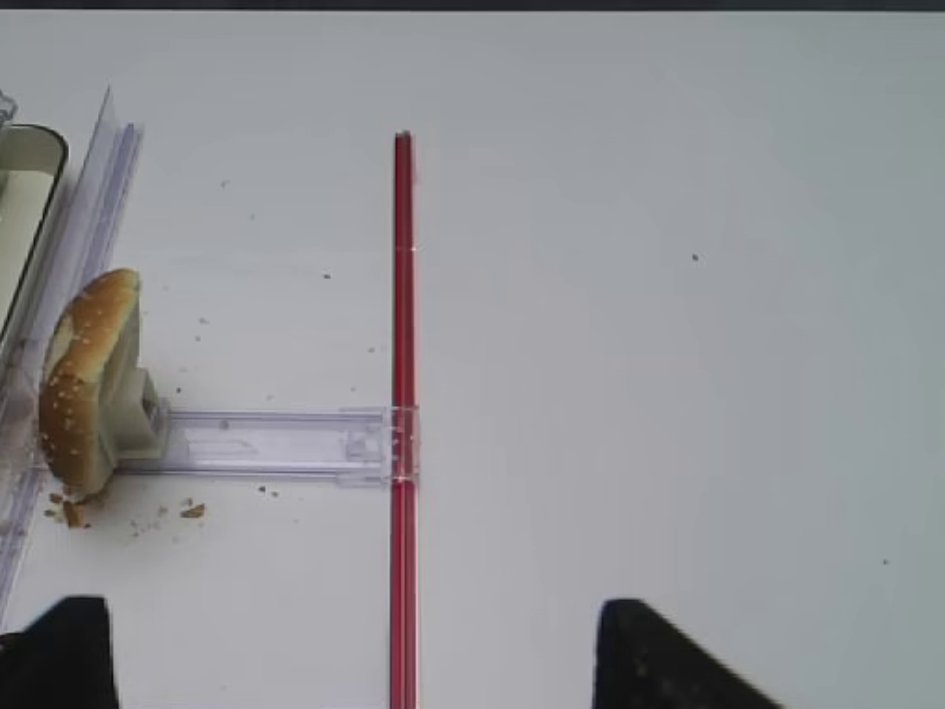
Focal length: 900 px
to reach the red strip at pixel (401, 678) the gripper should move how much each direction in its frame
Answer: 1.9 cm right; 14.6 cm down; 18.7 cm forward
